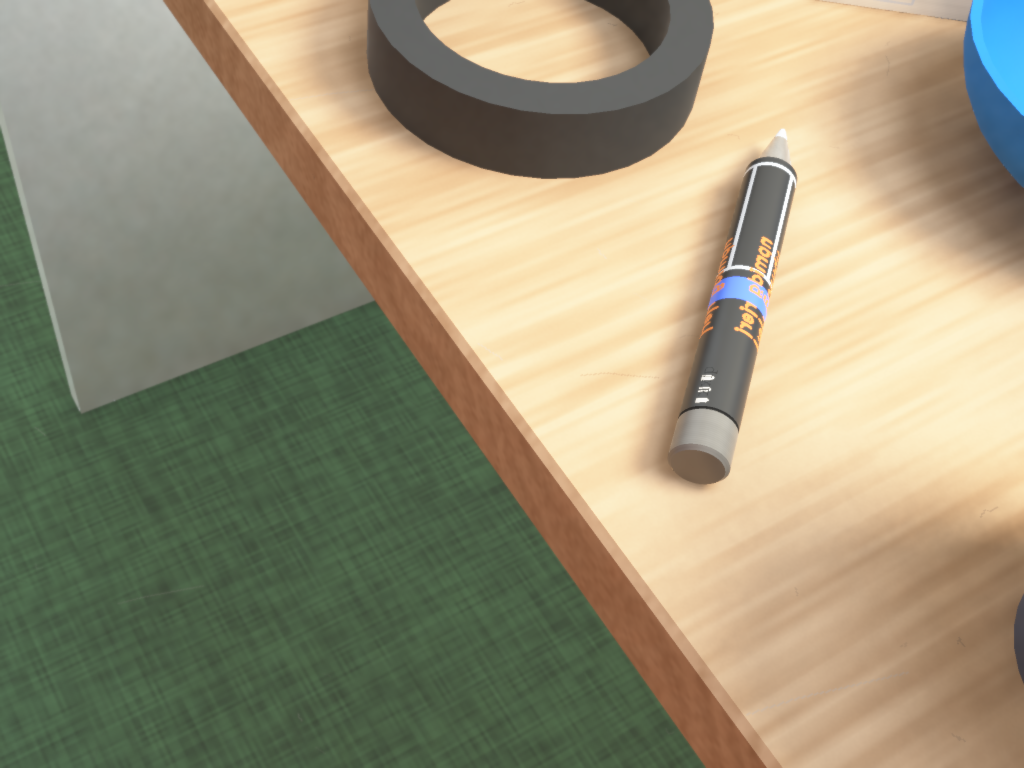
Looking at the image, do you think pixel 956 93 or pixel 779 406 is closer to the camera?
pixel 779 406

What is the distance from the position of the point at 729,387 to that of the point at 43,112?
62.2 centimetres

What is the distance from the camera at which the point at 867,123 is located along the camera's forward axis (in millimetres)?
402

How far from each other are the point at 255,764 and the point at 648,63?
2.135 feet

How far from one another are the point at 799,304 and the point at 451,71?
0.375ft

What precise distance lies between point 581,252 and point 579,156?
30 mm

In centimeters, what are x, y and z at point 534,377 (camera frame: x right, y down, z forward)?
(0.6, -0.2, 32.8)

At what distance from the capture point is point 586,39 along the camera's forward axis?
41.2 centimetres

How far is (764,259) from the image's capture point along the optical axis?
34.2cm

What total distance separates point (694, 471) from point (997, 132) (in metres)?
0.138

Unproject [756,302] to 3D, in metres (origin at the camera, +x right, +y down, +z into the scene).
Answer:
(0.062, -0.021, 0.333)

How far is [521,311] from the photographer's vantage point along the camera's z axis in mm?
341

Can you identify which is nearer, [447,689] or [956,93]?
[956,93]

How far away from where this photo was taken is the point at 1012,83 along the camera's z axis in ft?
1.335

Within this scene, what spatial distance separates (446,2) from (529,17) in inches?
1.06

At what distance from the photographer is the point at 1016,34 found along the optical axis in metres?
0.407

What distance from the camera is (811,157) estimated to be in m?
0.390

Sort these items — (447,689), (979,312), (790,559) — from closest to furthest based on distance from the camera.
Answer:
(790,559) < (979,312) < (447,689)

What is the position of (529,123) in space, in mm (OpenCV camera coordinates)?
(5, -71, 356)

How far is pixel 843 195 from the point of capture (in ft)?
1.251

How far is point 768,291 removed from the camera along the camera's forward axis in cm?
33.9

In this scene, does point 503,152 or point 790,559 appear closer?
point 790,559

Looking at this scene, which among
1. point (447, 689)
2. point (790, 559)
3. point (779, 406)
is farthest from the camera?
point (447, 689)
